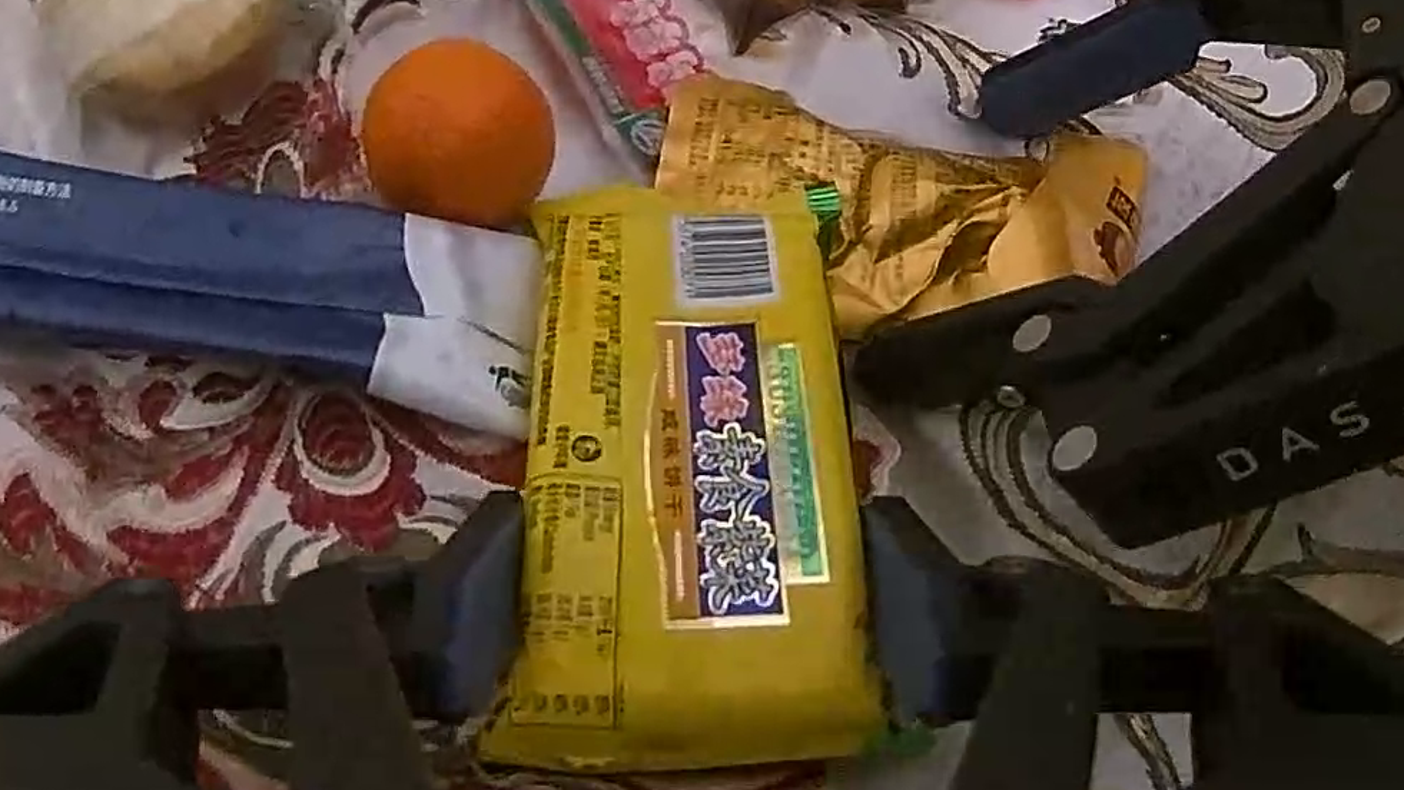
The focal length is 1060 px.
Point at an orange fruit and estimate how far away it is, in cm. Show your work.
Pixel: (452, 120)
Endpoints: (362, 110), (554, 148)
Apparent size = √((554 − 362)² + (148 − 110)²) = 196 px
Actual size ≈ 3.5 cm
Distance = focal length × actual size / apparent size = 1060 × 3.5 / 196 = 18.9 cm
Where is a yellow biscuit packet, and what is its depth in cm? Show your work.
Pixel: (690, 560)
Endpoints: (525, 479), (852, 479)
Apparent size = 852 − 525 = 327 px
Actual size ≈ 4.6 cm
Distance = focal length × actual size / apparent size = 1060 × 4.6 / 327 = 14.9 cm
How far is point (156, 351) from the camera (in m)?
0.155
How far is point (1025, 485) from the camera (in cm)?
16.5
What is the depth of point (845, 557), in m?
0.138
